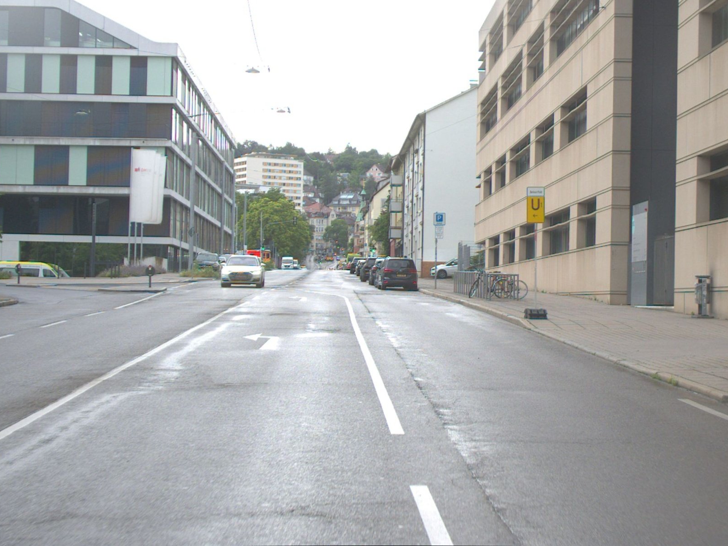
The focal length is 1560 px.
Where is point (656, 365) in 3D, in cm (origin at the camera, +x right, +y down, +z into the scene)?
(416, 130, 2214)

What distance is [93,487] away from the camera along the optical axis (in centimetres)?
995

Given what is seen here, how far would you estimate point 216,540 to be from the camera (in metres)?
8.15

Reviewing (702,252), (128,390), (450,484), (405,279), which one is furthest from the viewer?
(405,279)

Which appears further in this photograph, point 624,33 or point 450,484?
point 624,33

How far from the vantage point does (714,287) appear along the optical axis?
3745 centimetres

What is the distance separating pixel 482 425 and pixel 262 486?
4.29m

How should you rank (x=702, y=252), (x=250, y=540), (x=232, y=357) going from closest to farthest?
(x=250, y=540)
(x=232, y=357)
(x=702, y=252)

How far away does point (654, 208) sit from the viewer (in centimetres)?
4799

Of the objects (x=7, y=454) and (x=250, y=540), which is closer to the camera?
(x=250, y=540)

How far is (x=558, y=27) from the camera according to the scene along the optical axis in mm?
70971

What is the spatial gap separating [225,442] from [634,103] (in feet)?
134

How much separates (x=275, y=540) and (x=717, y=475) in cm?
426

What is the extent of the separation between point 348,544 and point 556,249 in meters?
60.5

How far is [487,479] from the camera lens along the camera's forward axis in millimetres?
10725

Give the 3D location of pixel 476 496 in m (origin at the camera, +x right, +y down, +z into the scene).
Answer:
(0.70, 1.40, 9.81)

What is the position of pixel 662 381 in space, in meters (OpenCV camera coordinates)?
(3.79, 1.37, 19.78)

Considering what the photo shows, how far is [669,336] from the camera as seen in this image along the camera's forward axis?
30.3m

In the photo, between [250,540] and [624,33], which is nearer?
[250,540]

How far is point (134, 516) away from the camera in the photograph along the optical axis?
891 centimetres

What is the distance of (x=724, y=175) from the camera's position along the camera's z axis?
37923 mm

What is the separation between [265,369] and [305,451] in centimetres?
815

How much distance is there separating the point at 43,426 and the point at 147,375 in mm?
5637
